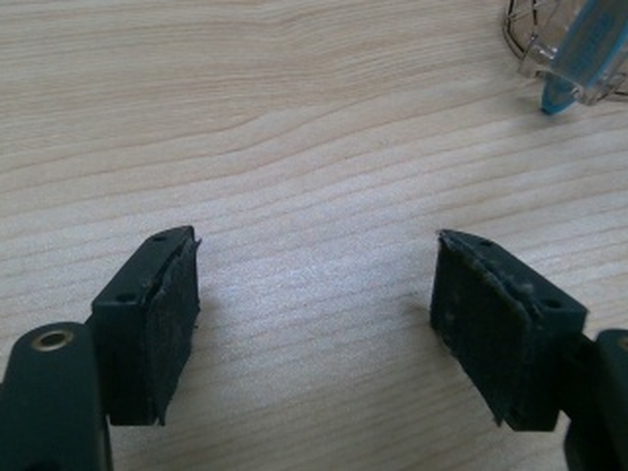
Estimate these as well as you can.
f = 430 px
[INFO] sensor-to-point at (554, 148) distance: 14 cm.
[INFO] measured depth of the point at (313, 171): 13 cm.
[INFO] the point at (169, 318) vs the point at (4, 299) farther: The point at (4, 299).
[INFO] viewer distance to the point at (615, 52): 12 cm.
